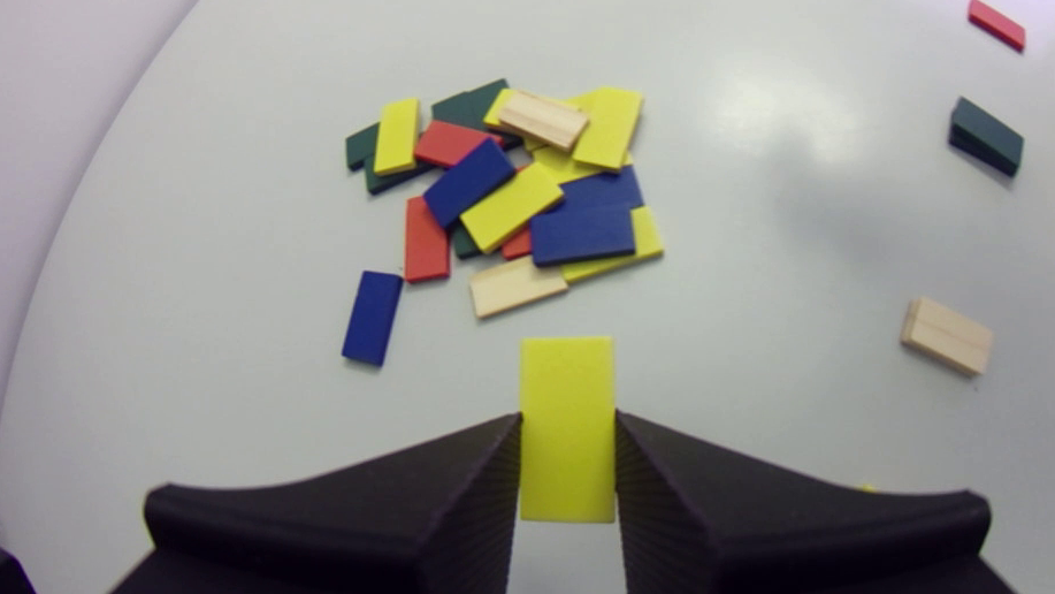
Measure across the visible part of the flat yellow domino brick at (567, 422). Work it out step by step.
Real span ≈ 5.0 cm
Opposite edges: (567, 521), (568, 337)
Span in the image = √((568 - 567)² + (521 - 337)²) = 184 px
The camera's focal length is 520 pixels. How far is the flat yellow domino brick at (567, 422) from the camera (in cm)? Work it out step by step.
Distance = focal length · real span / span in the image = 520 · 5.0 / 184 = 14.1 cm
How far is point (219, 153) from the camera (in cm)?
30.1
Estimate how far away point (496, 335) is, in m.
0.217
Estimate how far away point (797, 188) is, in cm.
20.7
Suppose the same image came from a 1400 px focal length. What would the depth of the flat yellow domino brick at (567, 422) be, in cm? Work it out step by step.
Distance = focal length · real span / span in the image = 1400 · 5.0 / 184 = 38.0 cm
